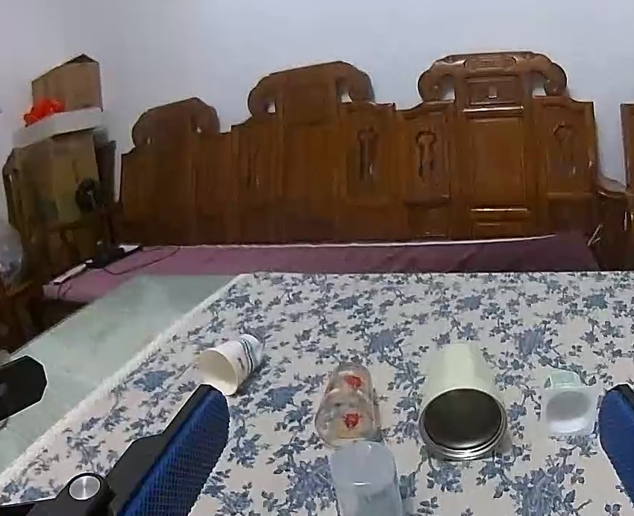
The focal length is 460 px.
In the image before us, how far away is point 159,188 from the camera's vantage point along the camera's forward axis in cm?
207.5

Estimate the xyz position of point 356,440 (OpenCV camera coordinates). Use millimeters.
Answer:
(39, 207, 494)

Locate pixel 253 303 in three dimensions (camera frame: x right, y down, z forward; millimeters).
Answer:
(-132, 93, 945)

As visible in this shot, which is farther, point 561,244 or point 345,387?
point 561,244

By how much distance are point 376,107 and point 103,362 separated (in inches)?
50.03

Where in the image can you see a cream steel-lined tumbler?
[462,402]

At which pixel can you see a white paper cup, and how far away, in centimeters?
[228, 359], 61.6 centimeters

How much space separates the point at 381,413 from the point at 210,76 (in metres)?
1.772

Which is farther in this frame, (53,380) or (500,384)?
(53,380)

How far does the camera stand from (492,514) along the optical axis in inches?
13.85

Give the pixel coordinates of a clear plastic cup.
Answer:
(368, 492)

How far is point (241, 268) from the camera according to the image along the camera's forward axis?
5.134 ft

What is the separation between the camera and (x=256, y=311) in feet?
2.984

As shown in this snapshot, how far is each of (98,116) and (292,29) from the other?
3.713 feet

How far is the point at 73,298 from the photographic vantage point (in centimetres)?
157.4

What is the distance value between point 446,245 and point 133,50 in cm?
180.3

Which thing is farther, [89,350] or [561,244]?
[561,244]

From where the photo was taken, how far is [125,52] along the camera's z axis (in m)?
2.068

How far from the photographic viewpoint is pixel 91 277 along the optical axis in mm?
1731

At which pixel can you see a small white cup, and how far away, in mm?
(567, 404), 417 mm

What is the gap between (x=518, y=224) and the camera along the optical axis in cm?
143.1
